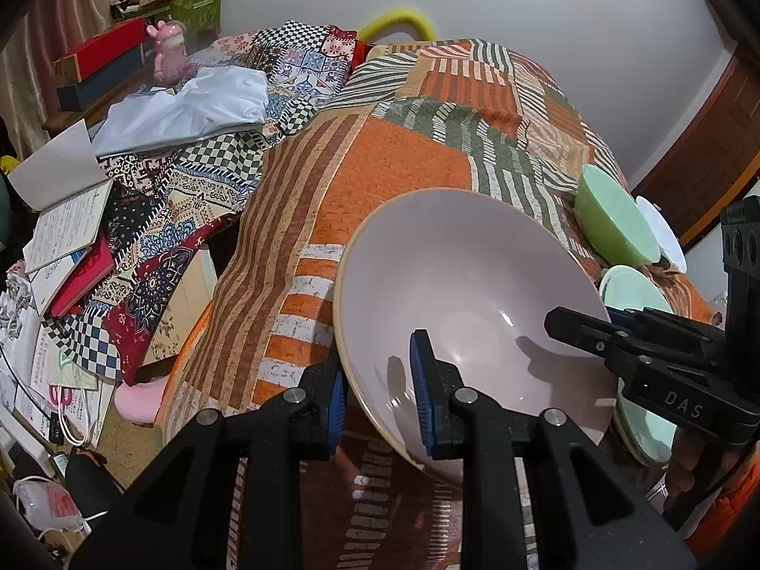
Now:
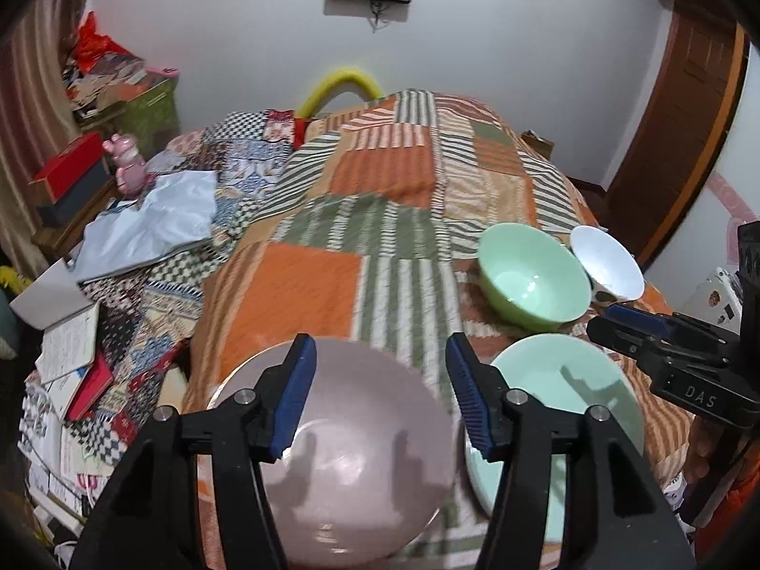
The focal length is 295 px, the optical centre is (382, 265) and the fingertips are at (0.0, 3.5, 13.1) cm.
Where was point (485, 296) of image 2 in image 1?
[579, 223]
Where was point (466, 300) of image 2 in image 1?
[566, 221]
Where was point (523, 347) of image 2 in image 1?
[620, 272]
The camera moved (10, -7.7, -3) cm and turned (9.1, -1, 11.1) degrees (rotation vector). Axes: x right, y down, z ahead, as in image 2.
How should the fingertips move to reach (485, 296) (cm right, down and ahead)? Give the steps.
Same point in image 1: (579, 223)
Lens distortion: too large to triangulate
Depth ≈ 30.3 cm
Right of the camera ≈ 11.0 cm
Down from the camera ≈ 3.4 cm
From the fingertips = (right, down, depth) − fingertips = (11.0, 3.4, 30.3) − (0.0, 3.5, 13.1) = (11.0, -0.1, 17.2) cm
Between the fingers? no
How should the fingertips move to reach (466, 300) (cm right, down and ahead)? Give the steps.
Same point in image 1: (566, 221)
Lens distortion: too large to triangulate
Depth ≈ 29.7 cm
Right of the camera ≈ 8.8 cm
Down from the camera ≈ 3.7 cm
From the fingertips = (right, down, depth) − fingertips = (8.8, 3.7, 29.7) − (0.0, 3.5, 13.1) = (8.8, 0.2, 16.6) cm
Between the fingers? no
